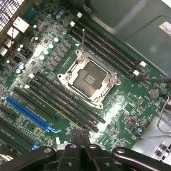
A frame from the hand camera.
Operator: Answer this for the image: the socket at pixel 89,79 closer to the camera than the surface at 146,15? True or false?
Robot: false
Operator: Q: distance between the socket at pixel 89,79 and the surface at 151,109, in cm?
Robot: approx 13.4 cm
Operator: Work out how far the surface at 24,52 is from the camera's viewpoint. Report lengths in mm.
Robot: I'd estimate 269 mm.
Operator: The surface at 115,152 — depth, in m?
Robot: 0.102 m.
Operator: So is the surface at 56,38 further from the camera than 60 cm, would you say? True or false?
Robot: false
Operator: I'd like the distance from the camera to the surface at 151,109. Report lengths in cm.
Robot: I'd estimate 31.5 cm.
